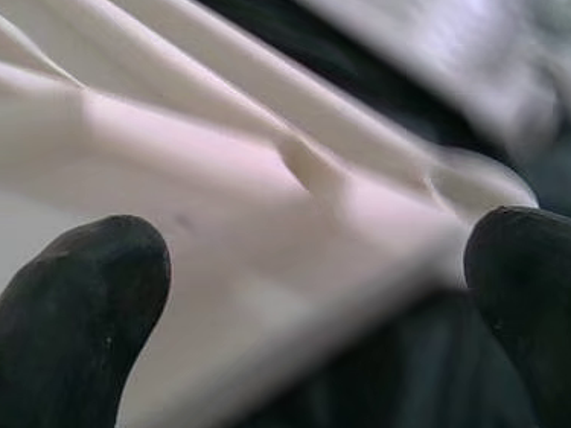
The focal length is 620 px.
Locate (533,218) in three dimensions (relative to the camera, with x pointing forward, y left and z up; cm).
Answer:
(8.8, -3.5, -0.1)

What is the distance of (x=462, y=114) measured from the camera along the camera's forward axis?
16.37 inches

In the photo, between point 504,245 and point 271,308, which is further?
point 271,308

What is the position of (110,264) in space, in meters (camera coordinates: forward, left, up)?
(0.079, 0.023, -0.007)

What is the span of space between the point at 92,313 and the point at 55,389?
0.012 metres

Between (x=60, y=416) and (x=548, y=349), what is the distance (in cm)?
5.9

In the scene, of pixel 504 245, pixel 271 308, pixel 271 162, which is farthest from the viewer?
pixel 271 162

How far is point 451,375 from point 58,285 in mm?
194

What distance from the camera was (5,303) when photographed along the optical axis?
0.068 meters

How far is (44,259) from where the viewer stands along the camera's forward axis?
0.250 ft

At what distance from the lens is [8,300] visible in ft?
0.225

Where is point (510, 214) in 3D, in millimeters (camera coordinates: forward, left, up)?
(94, -34, 0)

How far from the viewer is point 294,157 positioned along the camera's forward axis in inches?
11.42

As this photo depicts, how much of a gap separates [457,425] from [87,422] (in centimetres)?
18.1

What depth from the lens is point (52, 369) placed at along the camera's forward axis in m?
0.062

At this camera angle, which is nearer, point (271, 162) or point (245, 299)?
point (245, 299)

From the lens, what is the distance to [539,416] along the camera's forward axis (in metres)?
0.081

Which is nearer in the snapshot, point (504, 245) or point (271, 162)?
point (504, 245)

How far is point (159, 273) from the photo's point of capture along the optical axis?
3.77 inches

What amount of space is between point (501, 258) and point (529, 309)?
10mm

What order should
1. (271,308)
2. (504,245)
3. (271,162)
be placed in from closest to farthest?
(504,245)
(271,308)
(271,162)

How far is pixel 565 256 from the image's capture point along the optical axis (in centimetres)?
7.7
